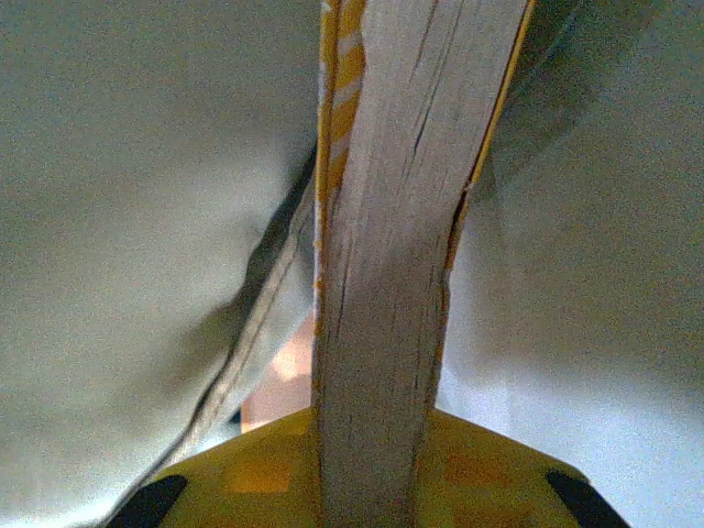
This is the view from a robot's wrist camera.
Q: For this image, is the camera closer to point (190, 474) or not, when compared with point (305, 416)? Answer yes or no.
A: Yes
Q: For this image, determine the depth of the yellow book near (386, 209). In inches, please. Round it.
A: About 2 in
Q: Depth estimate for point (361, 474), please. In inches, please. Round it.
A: About 3 in
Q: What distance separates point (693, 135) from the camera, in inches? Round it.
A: About 4 in
